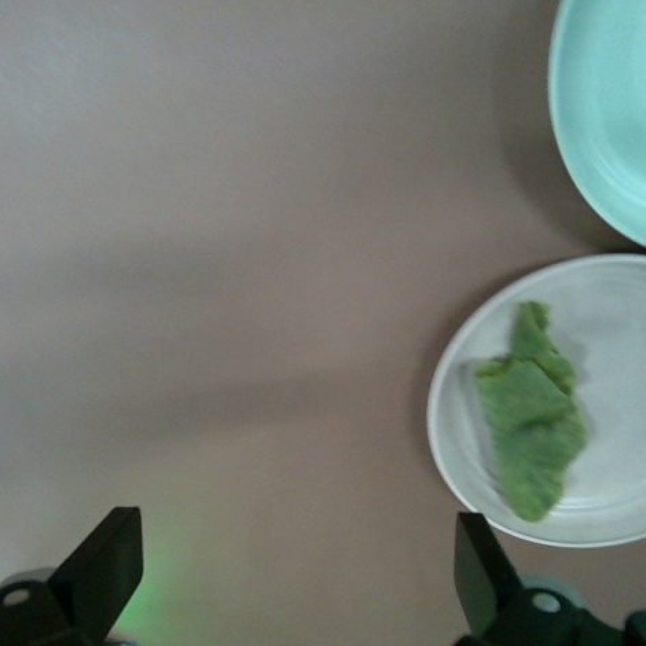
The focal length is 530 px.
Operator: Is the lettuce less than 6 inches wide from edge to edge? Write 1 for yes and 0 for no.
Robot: 1
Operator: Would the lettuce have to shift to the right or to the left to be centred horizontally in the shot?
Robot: left
